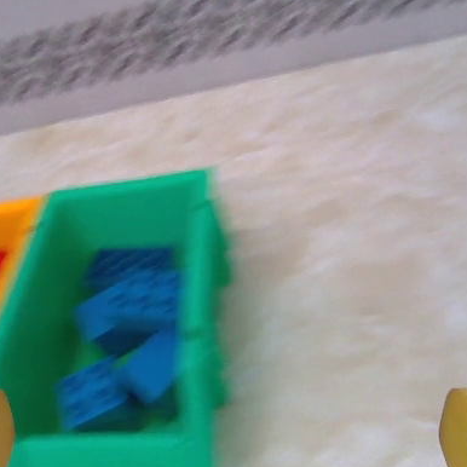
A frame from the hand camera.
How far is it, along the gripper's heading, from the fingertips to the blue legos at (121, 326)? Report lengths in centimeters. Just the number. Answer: 16.8
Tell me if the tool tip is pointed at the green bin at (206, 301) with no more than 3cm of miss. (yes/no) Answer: No
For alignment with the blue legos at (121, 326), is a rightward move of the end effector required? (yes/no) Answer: No
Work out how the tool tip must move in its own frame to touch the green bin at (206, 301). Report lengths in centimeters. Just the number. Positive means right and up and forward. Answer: [-0.9, -6.7, 13.9]
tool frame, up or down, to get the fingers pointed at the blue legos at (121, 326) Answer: down
